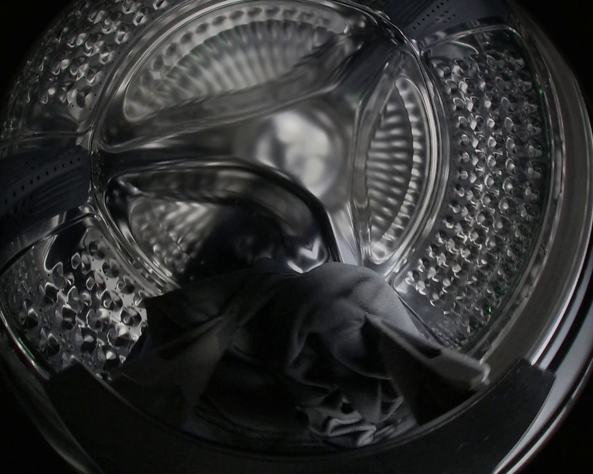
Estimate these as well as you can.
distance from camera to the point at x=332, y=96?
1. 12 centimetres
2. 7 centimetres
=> 1. 12 centimetres
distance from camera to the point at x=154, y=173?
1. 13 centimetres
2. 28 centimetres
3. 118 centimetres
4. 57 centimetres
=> 1. 13 centimetres
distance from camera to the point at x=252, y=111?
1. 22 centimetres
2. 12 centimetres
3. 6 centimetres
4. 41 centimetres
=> 2. 12 centimetres
